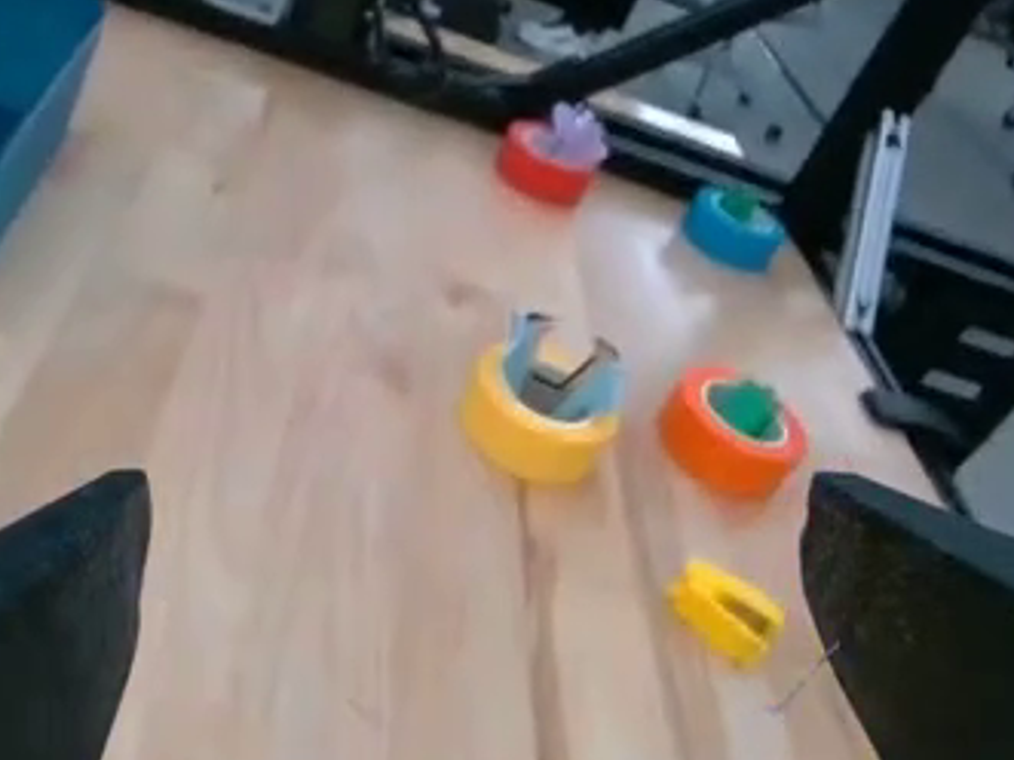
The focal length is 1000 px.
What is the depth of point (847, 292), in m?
0.63
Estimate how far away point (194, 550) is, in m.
0.32
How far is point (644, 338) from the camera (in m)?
0.52
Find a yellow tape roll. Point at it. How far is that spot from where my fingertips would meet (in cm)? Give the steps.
Where the fingertips would meet: at (467, 503), depth ≈ 11.0 cm
Yellow tape roll: at (546, 452), depth ≈ 38.9 cm
Forward = object depth − fingertip depth = 38.9 − 11.0 = 27.9 cm
Right of the fingertips ≈ 5.7 cm
Down from the fingertips ≈ 2.9 cm
Straight-line distance = √(forward² + right² + down²) = √(27.9² + 5.7² + 2.9²) = 28.6 cm
